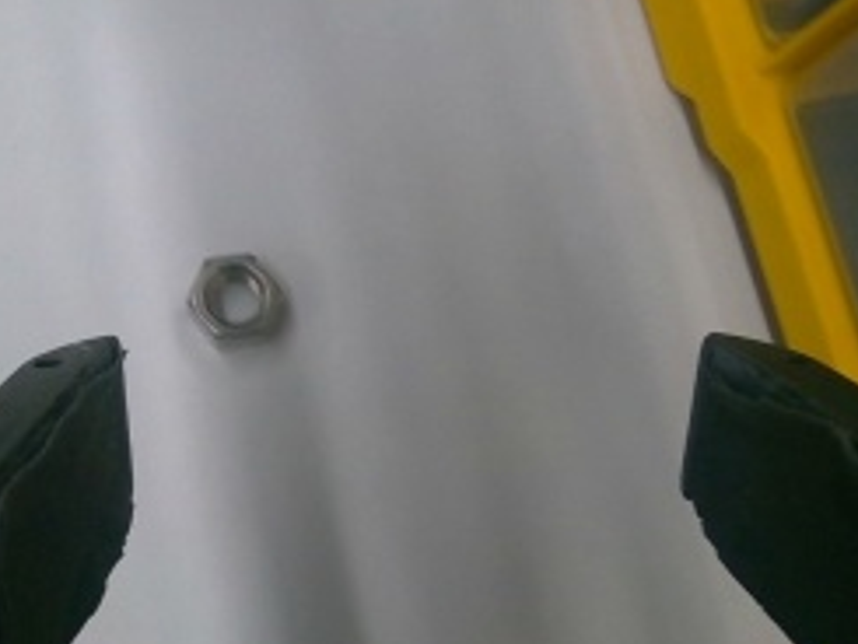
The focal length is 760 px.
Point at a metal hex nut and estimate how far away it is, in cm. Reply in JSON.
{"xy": [239, 271], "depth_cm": 19.0}
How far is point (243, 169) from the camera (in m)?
0.20
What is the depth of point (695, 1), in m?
0.21
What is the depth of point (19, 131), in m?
0.20
